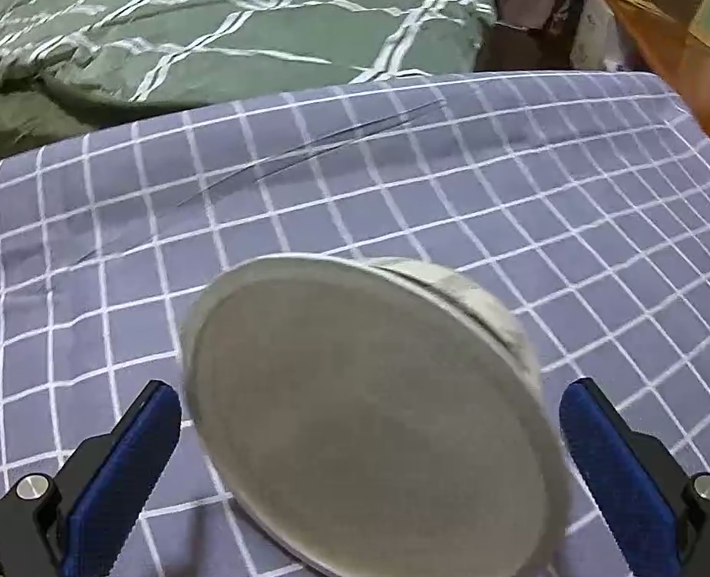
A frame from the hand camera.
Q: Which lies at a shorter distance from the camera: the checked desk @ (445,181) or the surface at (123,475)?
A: surface at (123,475)
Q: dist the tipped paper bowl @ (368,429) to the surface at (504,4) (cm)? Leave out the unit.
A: 293.0
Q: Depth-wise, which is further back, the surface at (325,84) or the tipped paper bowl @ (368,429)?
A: surface at (325,84)
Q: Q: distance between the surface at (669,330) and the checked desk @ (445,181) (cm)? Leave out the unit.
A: 13.0
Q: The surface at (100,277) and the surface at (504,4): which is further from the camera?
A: surface at (504,4)
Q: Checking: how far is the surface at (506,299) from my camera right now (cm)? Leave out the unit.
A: 18.4
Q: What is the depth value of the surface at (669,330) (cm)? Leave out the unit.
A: 17.6
